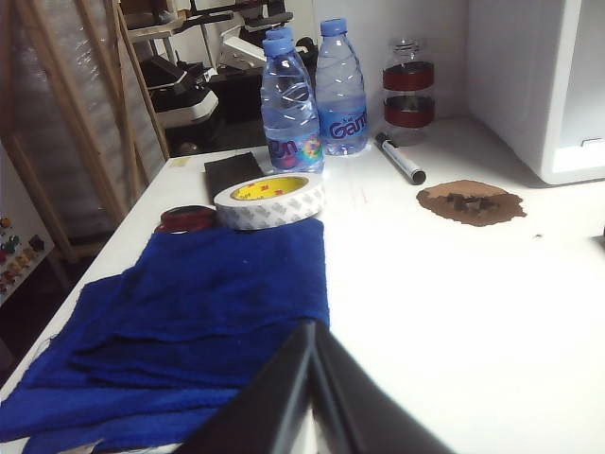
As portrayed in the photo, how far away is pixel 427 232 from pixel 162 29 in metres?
3.363

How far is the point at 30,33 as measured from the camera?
4.923 feet

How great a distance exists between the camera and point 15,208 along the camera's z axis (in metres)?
1.603

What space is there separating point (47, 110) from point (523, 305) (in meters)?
1.847

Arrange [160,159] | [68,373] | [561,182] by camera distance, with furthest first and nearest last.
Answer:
[160,159]
[561,182]
[68,373]

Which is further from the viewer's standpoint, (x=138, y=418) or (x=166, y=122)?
(x=166, y=122)

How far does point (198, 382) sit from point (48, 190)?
1.884 m

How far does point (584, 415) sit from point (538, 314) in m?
0.077

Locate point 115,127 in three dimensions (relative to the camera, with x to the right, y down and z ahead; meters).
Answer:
(-0.902, -0.468, 1.992)

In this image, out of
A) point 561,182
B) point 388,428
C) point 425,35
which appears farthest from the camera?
point 425,35

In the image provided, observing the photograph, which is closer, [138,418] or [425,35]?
[138,418]

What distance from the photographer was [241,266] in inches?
14.51

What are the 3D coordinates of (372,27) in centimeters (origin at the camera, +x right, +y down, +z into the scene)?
(8.4, -27.3, 58.7)

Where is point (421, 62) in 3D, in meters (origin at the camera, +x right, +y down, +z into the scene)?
(0.141, -0.212, 0.552)

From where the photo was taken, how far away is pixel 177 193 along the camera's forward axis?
0.568 meters

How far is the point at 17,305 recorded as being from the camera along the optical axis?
1.699 m

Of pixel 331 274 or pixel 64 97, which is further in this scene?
pixel 64 97

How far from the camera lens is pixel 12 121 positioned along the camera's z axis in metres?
1.628

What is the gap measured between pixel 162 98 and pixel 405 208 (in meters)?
2.688

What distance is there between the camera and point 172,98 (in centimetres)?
279.2

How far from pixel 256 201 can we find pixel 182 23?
11.253 ft

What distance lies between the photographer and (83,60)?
1.794m

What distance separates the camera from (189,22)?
3.353m
